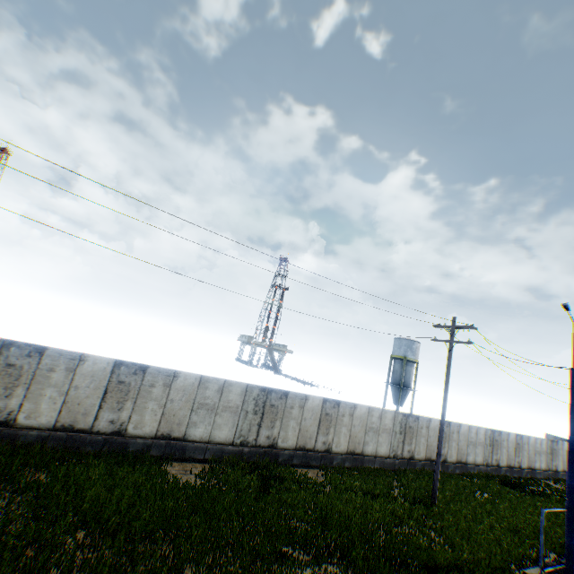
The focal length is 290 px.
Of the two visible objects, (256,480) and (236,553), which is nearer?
(236,553)

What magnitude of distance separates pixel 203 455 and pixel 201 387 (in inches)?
122

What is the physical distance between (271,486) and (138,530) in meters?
5.77

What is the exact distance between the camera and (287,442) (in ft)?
50.8

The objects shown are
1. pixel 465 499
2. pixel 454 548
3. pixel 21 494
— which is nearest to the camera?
pixel 21 494

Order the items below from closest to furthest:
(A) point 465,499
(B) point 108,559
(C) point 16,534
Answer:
1. (B) point 108,559
2. (C) point 16,534
3. (A) point 465,499

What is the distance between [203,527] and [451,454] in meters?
20.8

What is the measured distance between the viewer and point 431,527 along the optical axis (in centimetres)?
1209

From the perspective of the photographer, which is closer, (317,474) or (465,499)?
(317,474)

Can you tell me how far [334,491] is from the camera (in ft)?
42.3

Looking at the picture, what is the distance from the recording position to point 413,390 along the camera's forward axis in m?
45.2

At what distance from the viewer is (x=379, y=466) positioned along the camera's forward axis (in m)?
18.3

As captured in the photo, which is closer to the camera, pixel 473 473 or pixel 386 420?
pixel 386 420

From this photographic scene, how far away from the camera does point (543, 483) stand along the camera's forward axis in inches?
969

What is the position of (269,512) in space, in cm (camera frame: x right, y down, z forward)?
(-62, 794, 1010)

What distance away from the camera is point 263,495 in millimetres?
11039

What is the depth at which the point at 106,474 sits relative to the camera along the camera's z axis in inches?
382

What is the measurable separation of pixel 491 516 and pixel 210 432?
14.6m

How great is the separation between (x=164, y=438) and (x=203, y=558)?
619cm

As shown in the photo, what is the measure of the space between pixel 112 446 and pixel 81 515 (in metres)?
4.00

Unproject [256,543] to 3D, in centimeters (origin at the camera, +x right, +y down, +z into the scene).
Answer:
(-89, 733, 822)

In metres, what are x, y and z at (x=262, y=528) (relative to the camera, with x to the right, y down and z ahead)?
(-0.81, 7.90, 9.38)

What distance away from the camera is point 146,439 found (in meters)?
12.3
